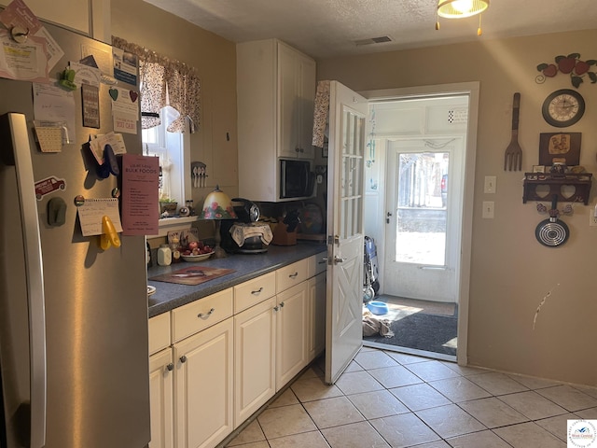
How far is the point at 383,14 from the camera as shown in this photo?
8.38 ft

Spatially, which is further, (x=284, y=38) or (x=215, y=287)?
(x=284, y=38)

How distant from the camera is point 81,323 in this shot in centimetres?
120

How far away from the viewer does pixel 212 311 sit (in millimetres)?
2021

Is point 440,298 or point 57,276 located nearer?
point 57,276

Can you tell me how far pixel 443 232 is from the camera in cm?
484

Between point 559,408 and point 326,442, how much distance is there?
4.86 ft

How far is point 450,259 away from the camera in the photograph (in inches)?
189

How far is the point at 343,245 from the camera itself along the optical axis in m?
3.00

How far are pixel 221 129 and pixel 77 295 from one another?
199 cm

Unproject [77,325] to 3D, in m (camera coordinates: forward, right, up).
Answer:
(1.19, -0.60, -0.27)

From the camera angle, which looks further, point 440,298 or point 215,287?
point 440,298

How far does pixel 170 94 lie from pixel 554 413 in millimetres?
2919

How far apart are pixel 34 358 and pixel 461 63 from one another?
10.1 ft

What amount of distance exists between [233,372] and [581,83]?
2.76m

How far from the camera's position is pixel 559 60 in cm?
283

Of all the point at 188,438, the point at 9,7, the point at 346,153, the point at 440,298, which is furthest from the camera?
the point at 440,298

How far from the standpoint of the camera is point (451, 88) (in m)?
3.11

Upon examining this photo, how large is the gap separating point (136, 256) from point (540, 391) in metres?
2.77

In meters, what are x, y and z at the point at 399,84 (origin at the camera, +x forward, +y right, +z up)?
(3.28, 0.76, 1.04)

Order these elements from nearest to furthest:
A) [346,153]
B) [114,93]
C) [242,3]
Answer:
[114,93], [242,3], [346,153]

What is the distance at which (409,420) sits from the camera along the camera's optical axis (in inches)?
99.8

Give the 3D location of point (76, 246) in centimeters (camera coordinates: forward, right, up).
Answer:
(117, -59, -6)
